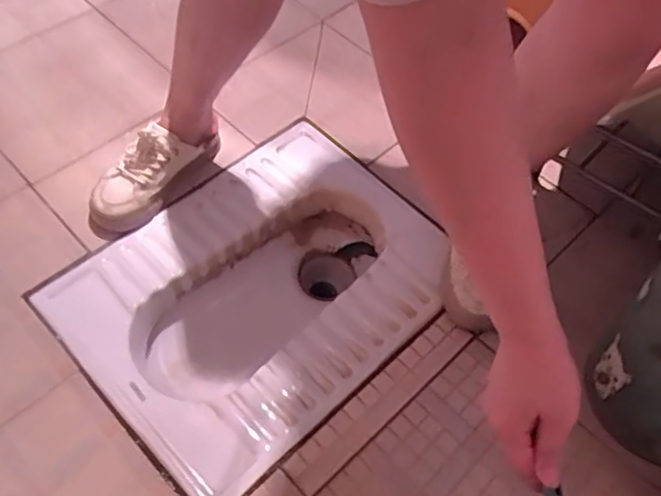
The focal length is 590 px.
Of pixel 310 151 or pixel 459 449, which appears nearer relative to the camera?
pixel 459 449

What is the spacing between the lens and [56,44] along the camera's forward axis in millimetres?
1118

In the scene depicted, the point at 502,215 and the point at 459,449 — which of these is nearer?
the point at 502,215

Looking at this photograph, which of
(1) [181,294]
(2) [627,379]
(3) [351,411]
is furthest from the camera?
(1) [181,294]

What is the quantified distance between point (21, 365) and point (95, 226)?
208mm

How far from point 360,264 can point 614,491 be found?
0.47 m

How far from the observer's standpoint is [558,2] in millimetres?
476

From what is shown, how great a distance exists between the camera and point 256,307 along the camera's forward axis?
0.92 metres

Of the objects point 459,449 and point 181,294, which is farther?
point 181,294

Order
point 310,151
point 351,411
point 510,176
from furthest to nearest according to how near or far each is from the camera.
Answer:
1. point 310,151
2. point 351,411
3. point 510,176

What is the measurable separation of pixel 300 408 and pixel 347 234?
0.34 meters

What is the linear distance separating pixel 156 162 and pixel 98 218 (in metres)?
0.11

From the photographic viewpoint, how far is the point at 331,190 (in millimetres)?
913

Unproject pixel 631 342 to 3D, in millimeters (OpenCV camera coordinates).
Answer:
(316, 100, 632)

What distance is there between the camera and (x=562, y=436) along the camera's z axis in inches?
16.73

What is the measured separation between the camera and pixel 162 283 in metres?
0.79

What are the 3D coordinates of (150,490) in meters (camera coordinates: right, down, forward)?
(-0.198, 0.267, 0.640)

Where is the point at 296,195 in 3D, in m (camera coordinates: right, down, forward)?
(-0.052, -0.080, 0.896)

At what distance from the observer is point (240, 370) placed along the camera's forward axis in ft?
2.88

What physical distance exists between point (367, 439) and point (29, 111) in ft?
2.46

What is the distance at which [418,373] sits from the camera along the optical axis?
0.74m

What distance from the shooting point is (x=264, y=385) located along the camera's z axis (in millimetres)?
724

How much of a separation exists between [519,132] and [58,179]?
720mm
